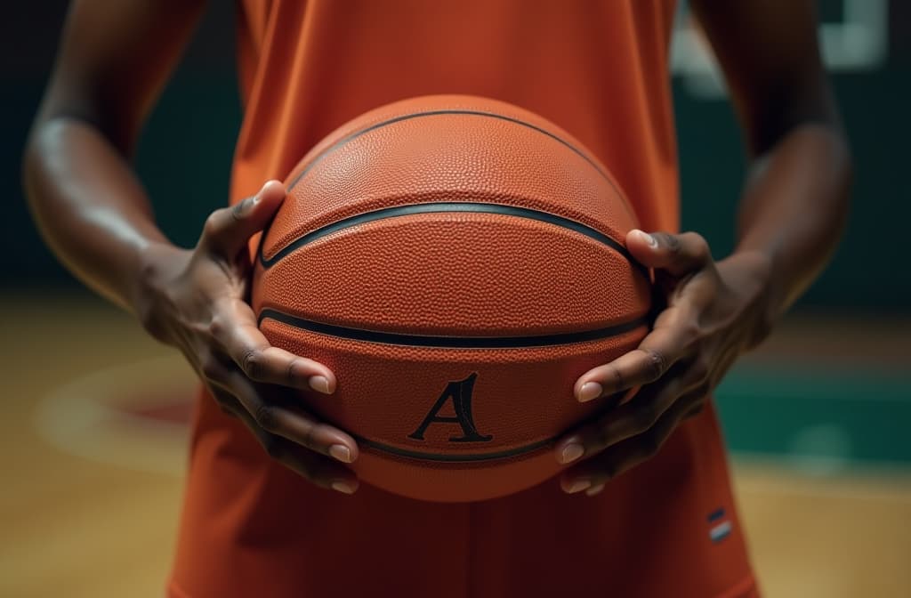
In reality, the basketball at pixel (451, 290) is 240 millimeters wide.
